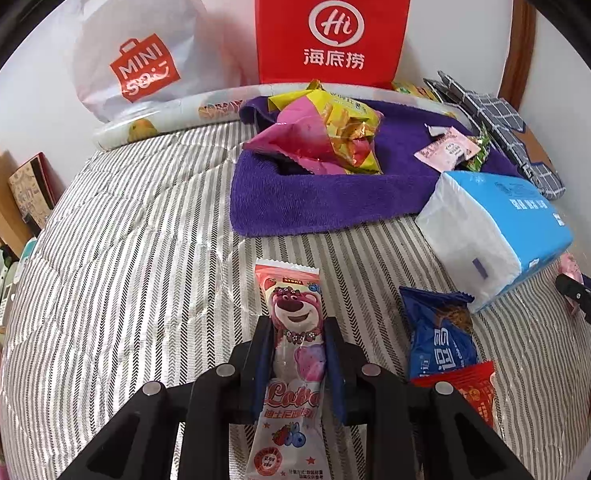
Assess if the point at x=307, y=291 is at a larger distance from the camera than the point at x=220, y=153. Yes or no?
no
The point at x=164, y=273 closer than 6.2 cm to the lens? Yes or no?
no
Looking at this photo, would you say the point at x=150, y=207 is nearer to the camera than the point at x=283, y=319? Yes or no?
no
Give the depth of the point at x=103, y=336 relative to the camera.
approximately 11.2 cm
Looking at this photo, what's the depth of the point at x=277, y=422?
approximately 7.9 cm
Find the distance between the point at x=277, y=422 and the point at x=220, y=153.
approximately 25.4 cm
